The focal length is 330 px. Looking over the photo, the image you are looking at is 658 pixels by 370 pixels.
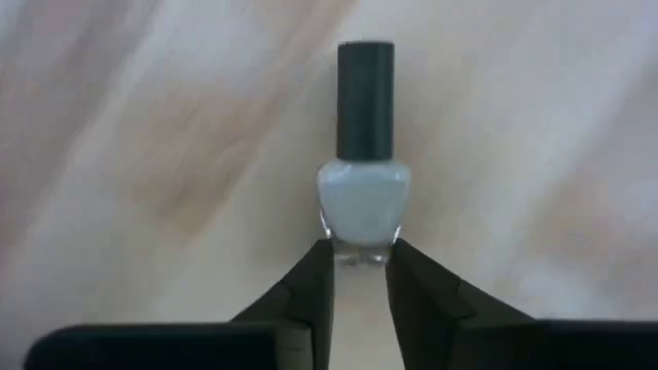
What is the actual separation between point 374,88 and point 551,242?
0.092 m

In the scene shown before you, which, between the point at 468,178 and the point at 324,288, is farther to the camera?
the point at 468,178

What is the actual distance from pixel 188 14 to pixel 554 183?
0.132 meters

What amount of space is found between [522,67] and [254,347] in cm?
11.6

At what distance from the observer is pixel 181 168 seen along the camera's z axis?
4.04 inches

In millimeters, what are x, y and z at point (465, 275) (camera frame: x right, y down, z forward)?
(49, 32, 122)

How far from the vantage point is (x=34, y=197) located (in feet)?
0.327

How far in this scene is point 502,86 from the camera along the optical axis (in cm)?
10.8

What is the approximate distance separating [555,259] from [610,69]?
2.73 inches

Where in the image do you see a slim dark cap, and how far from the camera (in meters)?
[365, 105], 0.089 meters

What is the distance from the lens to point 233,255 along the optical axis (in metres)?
0.110

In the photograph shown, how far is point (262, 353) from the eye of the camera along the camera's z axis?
0.035m

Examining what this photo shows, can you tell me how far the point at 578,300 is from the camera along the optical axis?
13.0cm

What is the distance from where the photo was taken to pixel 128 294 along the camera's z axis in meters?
0.109

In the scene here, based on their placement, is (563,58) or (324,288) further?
(563,58)

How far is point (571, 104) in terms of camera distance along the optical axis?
0.112 meters

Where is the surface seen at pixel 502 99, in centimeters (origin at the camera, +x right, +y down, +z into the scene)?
(5.7, -2.9, 10.9)
